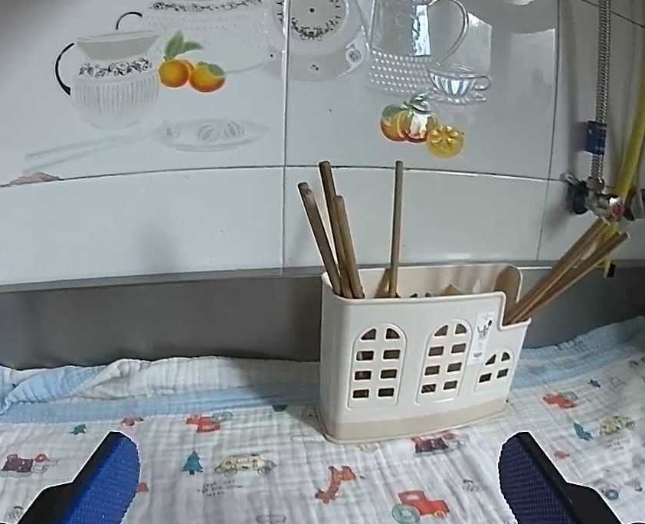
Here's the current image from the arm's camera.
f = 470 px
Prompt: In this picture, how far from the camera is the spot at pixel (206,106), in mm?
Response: 435 millimeters

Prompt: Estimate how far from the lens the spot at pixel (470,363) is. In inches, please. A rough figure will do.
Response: 16 inches

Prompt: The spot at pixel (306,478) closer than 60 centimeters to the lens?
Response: yes

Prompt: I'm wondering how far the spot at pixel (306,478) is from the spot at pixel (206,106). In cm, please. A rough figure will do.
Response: 35 centimeters

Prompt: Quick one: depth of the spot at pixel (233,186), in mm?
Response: 466 millimeters

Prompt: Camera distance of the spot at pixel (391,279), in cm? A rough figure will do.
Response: 41 centimeters

